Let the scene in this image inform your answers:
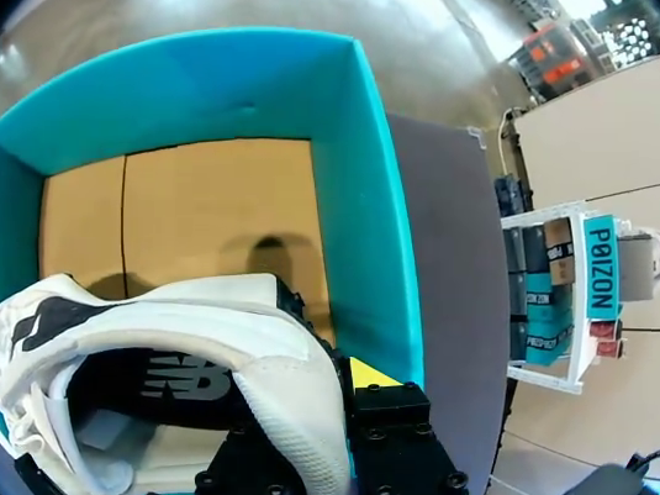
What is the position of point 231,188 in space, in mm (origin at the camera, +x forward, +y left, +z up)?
(243, 98, 60)

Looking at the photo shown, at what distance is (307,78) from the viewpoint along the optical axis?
7.14 inches

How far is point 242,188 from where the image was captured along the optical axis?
0.808 ft

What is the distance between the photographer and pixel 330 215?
23.7 centimetres

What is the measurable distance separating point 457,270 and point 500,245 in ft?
0.403

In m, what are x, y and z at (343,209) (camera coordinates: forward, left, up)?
(0.207, -0.011, 0.031)

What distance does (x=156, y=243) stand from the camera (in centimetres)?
21.4

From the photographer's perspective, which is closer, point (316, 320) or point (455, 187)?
point (316, 320)

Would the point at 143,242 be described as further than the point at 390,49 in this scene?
No

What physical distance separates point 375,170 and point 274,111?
5.15 inches

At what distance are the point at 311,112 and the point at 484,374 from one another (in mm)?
438

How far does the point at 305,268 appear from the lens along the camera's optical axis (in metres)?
0.258

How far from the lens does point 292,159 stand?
0.872 feet

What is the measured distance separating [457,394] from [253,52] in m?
0.463

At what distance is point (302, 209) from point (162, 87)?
18.3cm

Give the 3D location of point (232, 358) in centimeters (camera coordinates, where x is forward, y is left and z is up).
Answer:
(6.7, 2.9, -3.2)

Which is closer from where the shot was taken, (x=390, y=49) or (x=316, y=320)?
(x=316, y=320)

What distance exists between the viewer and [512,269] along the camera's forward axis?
105.2cm

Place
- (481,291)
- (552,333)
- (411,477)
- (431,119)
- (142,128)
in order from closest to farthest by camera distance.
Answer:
(411,477) → (142,128) → (481,291) → (552,333) → (431,119)

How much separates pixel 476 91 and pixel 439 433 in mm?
2403

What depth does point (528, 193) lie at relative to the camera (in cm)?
156.6

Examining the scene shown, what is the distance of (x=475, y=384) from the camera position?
321 millimetres

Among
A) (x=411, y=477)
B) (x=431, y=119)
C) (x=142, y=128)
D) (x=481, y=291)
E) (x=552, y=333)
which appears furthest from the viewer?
(x=431, y=119)
